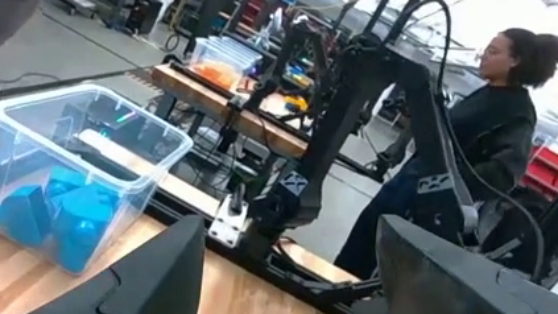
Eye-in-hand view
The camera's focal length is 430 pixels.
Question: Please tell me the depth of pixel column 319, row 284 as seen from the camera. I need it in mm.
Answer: 730 mm.

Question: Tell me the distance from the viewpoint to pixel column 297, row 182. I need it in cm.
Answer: 67.5 cm.

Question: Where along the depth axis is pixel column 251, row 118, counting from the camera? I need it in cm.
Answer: 173.8 cm.

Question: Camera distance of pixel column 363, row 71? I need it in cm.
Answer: 60.7 cm.

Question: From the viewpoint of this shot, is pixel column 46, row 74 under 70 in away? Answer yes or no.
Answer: No.

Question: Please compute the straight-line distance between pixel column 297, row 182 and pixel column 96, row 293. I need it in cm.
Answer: 61.5 cm.

